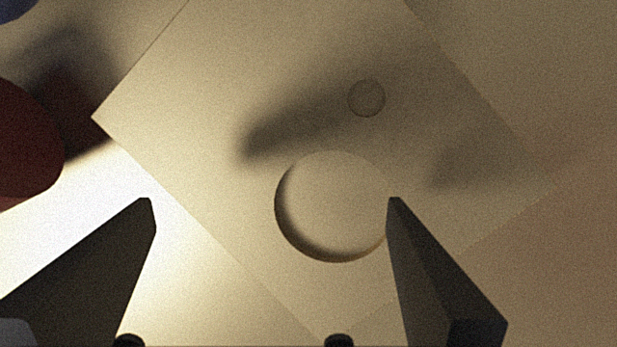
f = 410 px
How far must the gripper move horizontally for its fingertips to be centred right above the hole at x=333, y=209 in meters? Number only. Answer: 0.019
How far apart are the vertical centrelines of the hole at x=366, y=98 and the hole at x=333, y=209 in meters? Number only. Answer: 0.042
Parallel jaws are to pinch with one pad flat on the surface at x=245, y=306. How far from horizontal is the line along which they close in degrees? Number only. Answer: 90
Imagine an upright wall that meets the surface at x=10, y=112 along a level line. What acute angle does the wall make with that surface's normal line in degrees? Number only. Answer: 90
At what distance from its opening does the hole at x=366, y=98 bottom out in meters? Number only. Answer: 0.004
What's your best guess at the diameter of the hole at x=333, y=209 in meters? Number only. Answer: 0.045
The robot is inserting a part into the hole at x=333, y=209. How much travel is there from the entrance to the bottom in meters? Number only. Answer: 0.005
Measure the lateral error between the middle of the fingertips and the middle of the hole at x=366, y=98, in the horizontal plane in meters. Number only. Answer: 0.044
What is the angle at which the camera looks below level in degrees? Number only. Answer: 71
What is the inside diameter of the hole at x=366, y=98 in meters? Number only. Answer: 0.013
